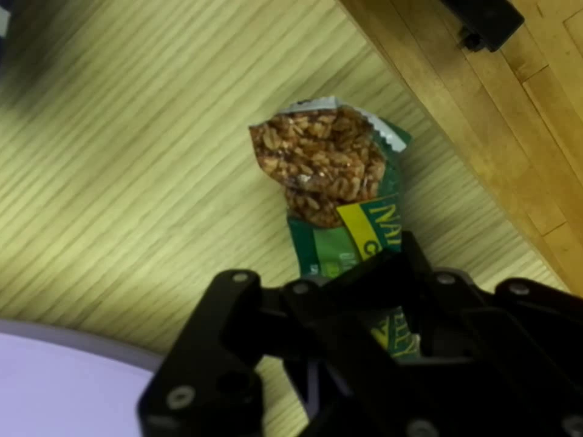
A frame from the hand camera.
Depth to the spot at x=364, y=209, please.
1: 15.0 centimeters
2: 7.3 centimeters
1
Depth to the green wrapper located at x=337, y=182, please.
1: 14.8 centimeters
2: 28.0 centimeters
1
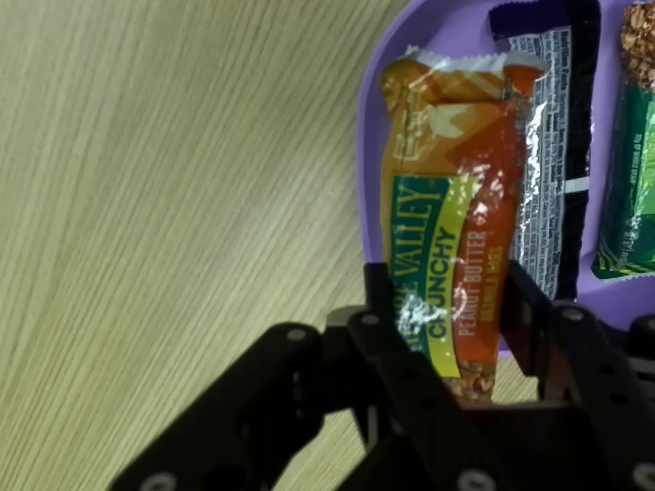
Depth to the dark-wrapped bar located at x=551, y=163, please.
1: 32.9 centimeters
2: 49.0 centimeters
3: 14.8 centimeters
4: 22.1 centimeters
4
Depth to the glossy wrapper located at x=456, y=205, please.
1: 14.0 centimeters
2: 5.8 centimeters
3: 9.0 centimeters
4: 21.8 centimeters
1
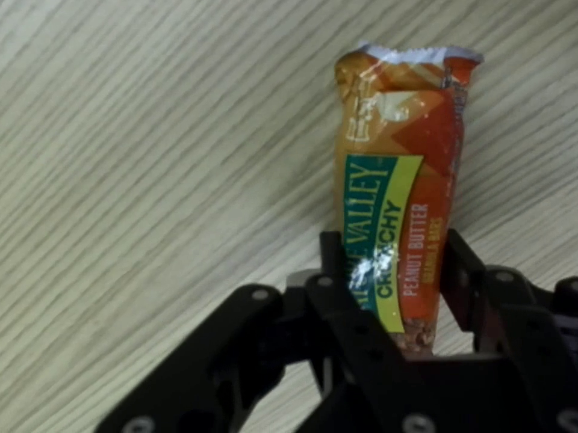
Depth to the pale wooden table located at x=161, y=150, please.
1: 17.1 centimeters
2: 28.6 centimeters
3: 10.2 centimeters
4: 6.1 centimeters
1
Depth to the orange granola bar located at x=401, y=181, please.
1: 13.9 centimeters
2: 9.7 centimeters
1
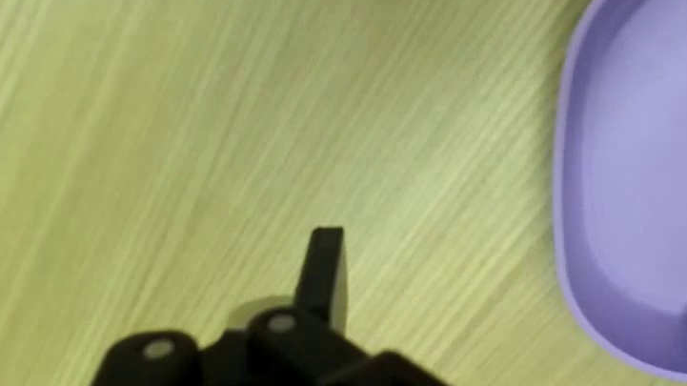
Depth to the spot at x=137, y=282, please.
1: 160.9 centimeters
2: 33.9 centimeters
3: 350.3 centimeters
4: 73.9 centimeters
2
Depth to the spot at x=416, y=171, please.
1: 125.6 centimeters
2: 29.4 centimeters
3: 259.7 centimeters
4: 60.7 centimeters
2
